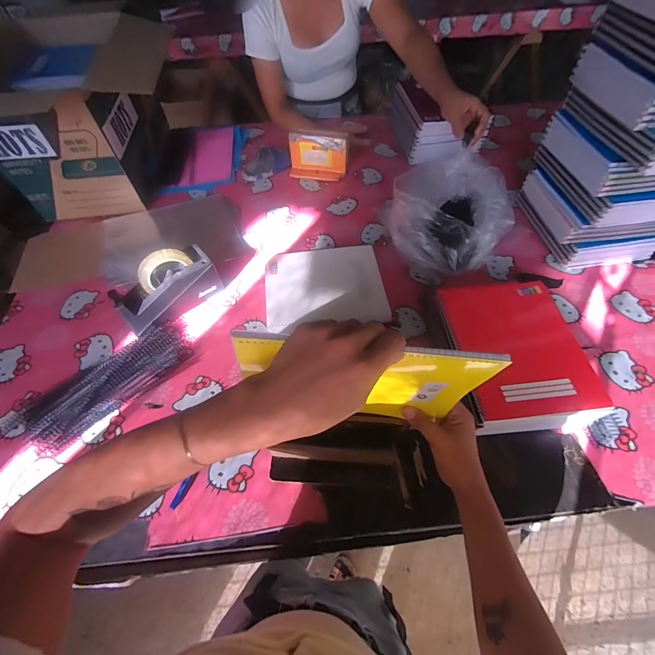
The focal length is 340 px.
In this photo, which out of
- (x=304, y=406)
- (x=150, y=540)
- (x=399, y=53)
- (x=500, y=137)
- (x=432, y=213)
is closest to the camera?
(x=304, y=406)

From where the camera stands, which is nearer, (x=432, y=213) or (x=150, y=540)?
(x=150, y=540)

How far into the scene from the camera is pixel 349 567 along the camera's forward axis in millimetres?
1203

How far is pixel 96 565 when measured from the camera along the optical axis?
48.4 centimetres

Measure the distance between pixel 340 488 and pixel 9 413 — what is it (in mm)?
615

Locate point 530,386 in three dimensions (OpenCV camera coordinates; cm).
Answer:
(32.0, 9.3, 52.8)

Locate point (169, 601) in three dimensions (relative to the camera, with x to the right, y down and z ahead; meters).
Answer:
(-0.585, 1.014, 1.240)

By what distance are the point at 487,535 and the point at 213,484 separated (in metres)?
0.400

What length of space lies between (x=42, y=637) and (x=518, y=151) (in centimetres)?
139.9

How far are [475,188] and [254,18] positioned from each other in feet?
2.458

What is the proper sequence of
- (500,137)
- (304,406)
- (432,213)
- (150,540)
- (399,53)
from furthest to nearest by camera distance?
(500,137)
(399,53)
(432,213)
(150,540)
(304,406)

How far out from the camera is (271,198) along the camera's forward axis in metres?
0.953

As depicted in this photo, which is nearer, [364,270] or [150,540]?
[150,540]

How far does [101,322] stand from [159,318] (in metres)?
0.138

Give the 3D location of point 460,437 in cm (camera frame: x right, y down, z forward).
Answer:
(16.4, 13.6, 41.4)

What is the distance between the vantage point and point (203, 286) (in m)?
0.710

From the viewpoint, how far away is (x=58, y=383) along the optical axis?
652mm

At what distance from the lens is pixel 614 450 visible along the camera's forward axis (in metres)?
0.555

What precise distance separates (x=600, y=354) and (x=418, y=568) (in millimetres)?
982

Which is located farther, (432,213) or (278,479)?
(432,213)

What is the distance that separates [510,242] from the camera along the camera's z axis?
0.813m

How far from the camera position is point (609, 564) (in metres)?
1.229

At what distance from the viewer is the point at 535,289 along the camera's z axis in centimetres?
63.7
